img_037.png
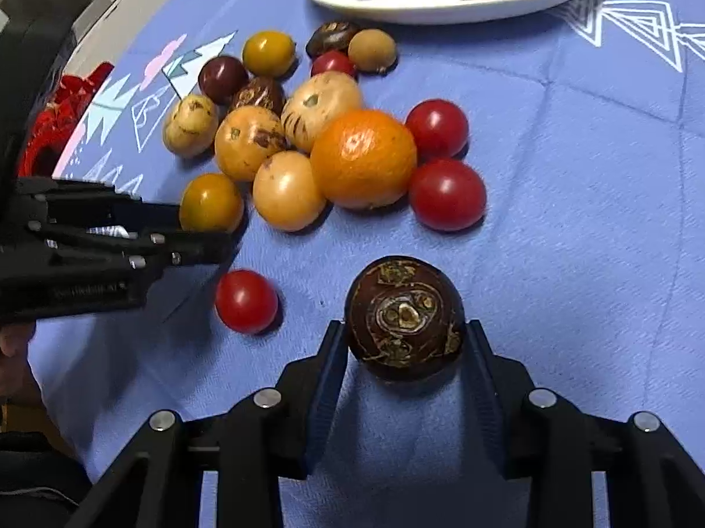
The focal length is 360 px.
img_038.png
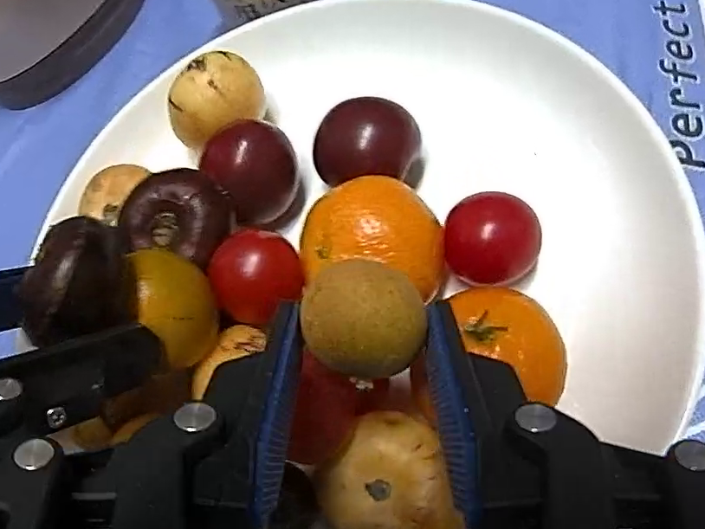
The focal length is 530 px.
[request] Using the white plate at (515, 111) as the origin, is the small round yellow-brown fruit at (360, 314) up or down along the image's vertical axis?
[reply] Down
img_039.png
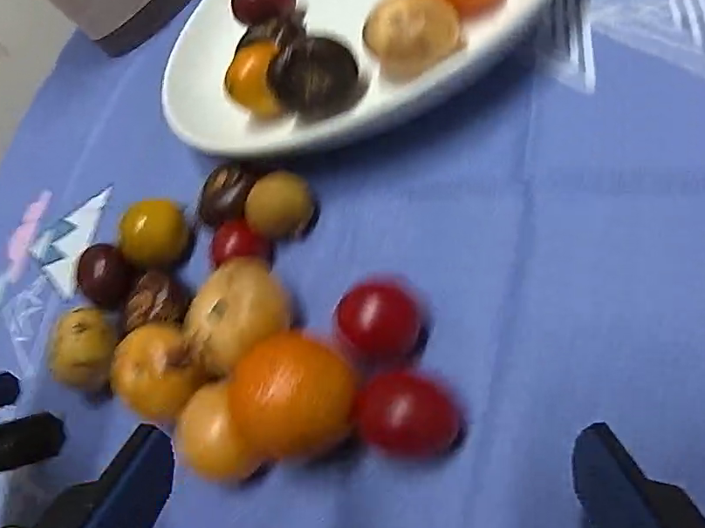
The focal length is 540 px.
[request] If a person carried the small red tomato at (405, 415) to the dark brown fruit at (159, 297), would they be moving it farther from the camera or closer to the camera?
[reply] Farther
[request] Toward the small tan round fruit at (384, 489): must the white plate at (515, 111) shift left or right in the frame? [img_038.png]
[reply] Left
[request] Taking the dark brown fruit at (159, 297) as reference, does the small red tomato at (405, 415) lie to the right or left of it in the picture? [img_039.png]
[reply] Right
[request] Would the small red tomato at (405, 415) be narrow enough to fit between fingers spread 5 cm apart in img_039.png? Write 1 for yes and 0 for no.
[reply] 1
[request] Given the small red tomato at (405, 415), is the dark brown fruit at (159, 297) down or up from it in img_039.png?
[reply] Up
